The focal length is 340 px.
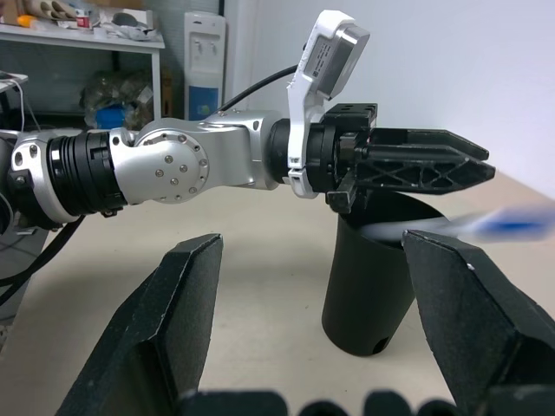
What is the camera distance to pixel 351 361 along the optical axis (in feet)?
0.85

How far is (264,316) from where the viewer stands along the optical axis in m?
0.28

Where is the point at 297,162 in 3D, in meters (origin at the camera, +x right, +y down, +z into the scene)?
(0.015, -0.030, 0.218)

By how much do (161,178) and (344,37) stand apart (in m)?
0.14

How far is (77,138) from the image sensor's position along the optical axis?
22.8 cm

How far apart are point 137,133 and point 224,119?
0.06 metres

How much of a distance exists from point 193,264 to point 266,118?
0.568ft

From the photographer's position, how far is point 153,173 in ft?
0.74

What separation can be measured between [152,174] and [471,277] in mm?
199

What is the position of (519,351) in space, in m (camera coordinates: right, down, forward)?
(0.043, 0.025, 0.059)

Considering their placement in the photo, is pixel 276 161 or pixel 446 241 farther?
pixel 276 161

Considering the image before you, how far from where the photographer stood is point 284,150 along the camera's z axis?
0.23 meters

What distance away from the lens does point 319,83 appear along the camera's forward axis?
201mm

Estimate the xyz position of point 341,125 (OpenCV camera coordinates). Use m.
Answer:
(0.043, -0.054, 0.217)

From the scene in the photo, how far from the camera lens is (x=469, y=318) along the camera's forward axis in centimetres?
7.0

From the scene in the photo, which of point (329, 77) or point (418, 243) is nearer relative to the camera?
point (418, 243)

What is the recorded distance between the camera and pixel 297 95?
206 millimetres

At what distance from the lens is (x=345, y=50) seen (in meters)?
0.19

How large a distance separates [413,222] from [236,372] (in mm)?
164

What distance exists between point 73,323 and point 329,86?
246 millimetres

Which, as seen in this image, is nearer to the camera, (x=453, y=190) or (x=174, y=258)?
(x=174, y=258)
